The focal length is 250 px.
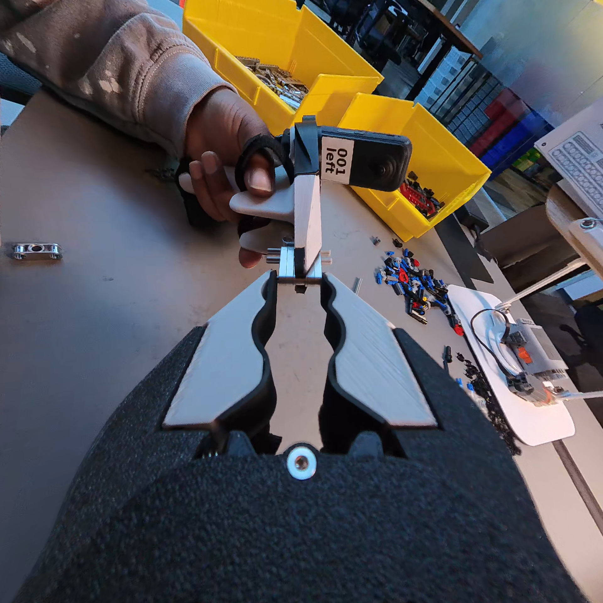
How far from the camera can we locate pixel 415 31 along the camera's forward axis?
3014 mm

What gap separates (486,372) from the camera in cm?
32.6

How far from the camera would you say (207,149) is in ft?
0.698

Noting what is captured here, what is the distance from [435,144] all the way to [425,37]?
6.221 metres

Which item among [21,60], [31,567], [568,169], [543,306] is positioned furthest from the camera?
[543,306]

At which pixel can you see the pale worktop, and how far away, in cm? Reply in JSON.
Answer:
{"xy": [98, 310], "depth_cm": 16.9}

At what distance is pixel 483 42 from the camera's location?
4.011 meters

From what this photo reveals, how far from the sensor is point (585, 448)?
35.0 centimetres

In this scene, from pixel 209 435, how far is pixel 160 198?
0.808 feet

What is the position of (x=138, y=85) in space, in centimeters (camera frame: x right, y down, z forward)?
(-13.8, -18.2, 21.4)

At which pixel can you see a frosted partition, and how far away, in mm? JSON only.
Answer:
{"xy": [538, 58], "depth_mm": 3431}

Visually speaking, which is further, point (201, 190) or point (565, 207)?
point (565, 207)

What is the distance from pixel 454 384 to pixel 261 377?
0.056 metres

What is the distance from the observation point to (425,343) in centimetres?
30.8

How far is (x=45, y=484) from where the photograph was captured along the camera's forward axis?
123mm

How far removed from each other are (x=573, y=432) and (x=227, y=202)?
53.1 centimetres

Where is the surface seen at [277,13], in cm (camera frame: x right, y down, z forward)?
(-4.3, -51.4, 45.1)

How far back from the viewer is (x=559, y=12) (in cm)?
327.4

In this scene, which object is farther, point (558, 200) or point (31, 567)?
point (558, 200)
